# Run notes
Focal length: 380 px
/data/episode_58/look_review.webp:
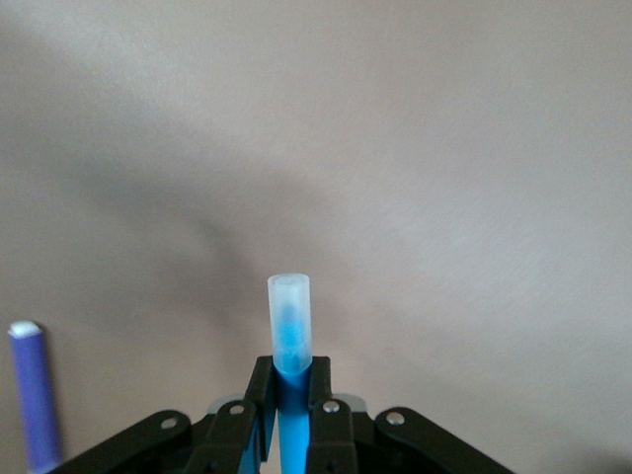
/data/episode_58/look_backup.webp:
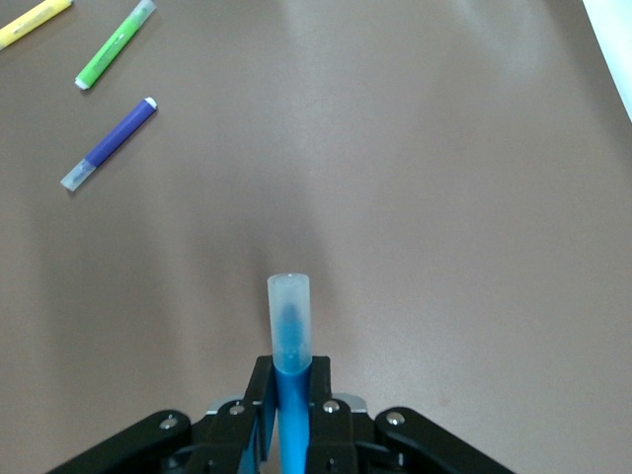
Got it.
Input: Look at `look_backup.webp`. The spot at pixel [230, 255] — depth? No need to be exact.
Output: 15 in
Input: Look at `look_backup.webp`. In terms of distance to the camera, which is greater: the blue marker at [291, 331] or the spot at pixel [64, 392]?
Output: the spot at pixel [64, 392]
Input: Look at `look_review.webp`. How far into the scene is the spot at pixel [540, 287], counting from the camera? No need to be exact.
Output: 10 in
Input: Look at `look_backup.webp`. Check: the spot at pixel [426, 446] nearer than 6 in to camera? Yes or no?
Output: yes
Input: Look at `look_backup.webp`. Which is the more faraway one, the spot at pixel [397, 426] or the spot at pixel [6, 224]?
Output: the spot at pixel [6, 224]
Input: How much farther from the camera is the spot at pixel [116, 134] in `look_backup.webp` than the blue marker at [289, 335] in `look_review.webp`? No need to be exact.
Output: 11 in
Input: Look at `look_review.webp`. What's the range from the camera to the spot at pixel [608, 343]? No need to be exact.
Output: 10 in
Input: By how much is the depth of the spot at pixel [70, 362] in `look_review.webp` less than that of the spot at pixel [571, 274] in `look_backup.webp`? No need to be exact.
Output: 5 in
